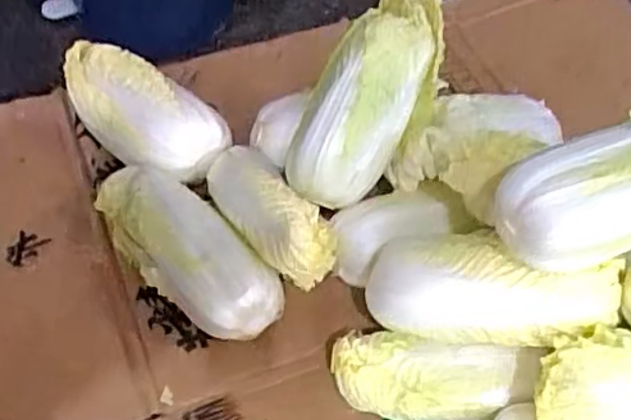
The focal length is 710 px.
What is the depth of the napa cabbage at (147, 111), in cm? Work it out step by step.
Edges: (64, 56), (212, 163)
True size ≈ 14.9 cm
Apparent size = √((212 - 64)² + (163 - 56)²) = 183 px
Distance = focal length · true size / apparent size = 710 · 14.9 / 183 = 57.8 cm
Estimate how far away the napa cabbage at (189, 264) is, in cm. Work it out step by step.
Edges: (110, 175), (262, 332)
True size ≈ 16.0 cm
Apparent size = √((262 - 110)² + (332 - 175)²) = 219 px
Distance = focal length · true size / apparent size = 710 · 16.0 / 219 = 51.9 cm
